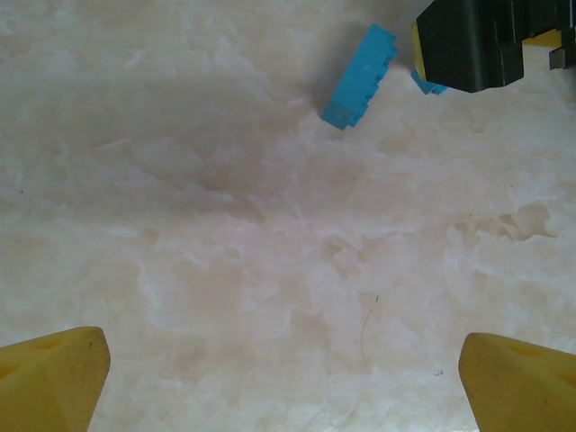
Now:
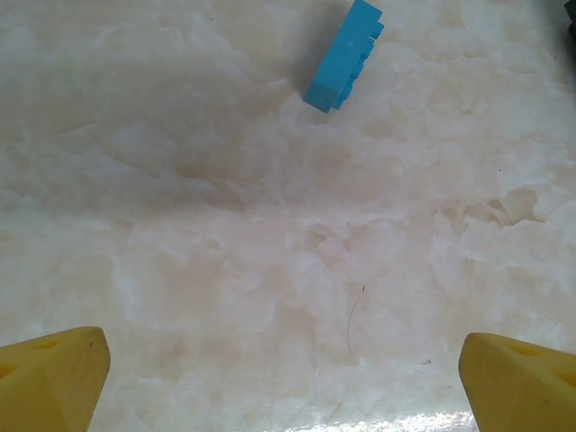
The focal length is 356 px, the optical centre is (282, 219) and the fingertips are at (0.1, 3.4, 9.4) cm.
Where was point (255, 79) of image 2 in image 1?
[275, 98]
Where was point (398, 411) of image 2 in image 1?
[411, 421]
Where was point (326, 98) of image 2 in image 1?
[342, 116]
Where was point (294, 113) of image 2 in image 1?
[312, 130]
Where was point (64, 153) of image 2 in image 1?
[97, 165]
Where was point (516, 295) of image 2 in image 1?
[528, 309]
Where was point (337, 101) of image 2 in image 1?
[354, 119]
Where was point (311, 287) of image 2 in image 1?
[327, 296]
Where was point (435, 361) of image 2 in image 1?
[447, 372]
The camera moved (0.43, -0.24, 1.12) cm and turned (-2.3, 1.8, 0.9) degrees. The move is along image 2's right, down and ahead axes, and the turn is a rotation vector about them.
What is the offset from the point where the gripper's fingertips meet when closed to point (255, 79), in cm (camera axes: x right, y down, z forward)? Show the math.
Same point in image 1: (275, 98)
Lens distortion: small
Corrected for the turn = (275, 98) rotated by (2.3, -1.8, -0.9) degrees = (262, 82)
Shift in x = 262 − 255 = 7 px, too small to triangulate
Estimated depth ≈ 23.9 cm
Right of the camera = (x − centre x) × depth ÷ focal length = (255 − 282) × 23.9 ÷ 356 = -1.8 cm
Down from the camera = (y − centre y) × depth ÷ focal length = (79 − 219) × 23.9 ÷ 356 = -9.4 cm
Offset = (right, down, depth) − fingertips = (-1.8, -9.4, 23.9) − (0.1, 3.4, 9.4) = (-1.9, -12.8, 14.5) cm
Would closing now pinch that exact spot? no
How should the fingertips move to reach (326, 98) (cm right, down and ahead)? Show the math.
Same point in image 1: (342, 116)
Lens distortion: small
Corrected for the turn = (342, 116) rotated by (2.3, -1.8, -0.9) degrees = (329, 100)
Shift in x = 329 − 326 = 3 px, too small to triangulate
Estimated depth ≈ 22.3 cm
Right of the camera = (x − centre x) × depth ÷ focal length = (326 − 282) × 22.3 ÷ 356 = 2.8 cm
Down from the camera = (y − centre y) × depth ÷ focal length = (98 − 219) × 22.3 ÷ 356 = -7.6 cm
Offset = (right, down, depth) − fingertips = (2.8, -7.6, 22.3) − (0.1, 3.4, 9.4) = (2.7, -11.0, 12.9) cm
Would closing now pinch that exact spot? no
